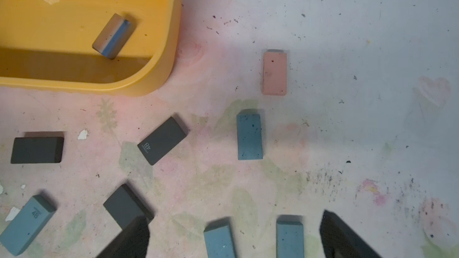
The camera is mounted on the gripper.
Input: If a spotlight sweeping sideways lit the blue eraser seen at (290, 230) first and then the blue-grey eraser seen at (24, 227), which way was it moving, right or left? Format: JSON
Output: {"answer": "left"}
Input: When listing objects in order starting from the image's right edge, does the blue-grey eraser seen at (24, 227) come after or before the gripper? Format: JSON
Output: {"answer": "after"}
